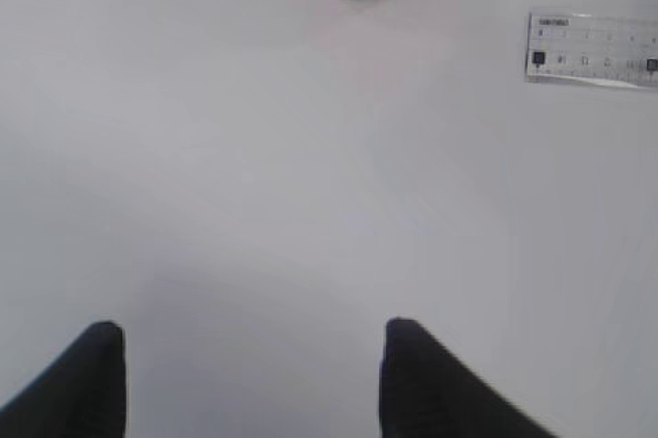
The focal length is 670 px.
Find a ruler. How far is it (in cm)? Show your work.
Pixel: (579, 48)
Edges: (602, 86), (607, 19)
Span in the image = sqrt((607 - 602)^2 + (86 - 19)^2) = 67 px
Actual span ≈ 2.8 cm
Depth = focal length * actual span / span in the image = 670 * 2.8 / 67 = 28.0 cm
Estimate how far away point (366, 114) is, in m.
0.27
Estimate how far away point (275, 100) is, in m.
0.26
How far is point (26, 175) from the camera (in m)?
0.24
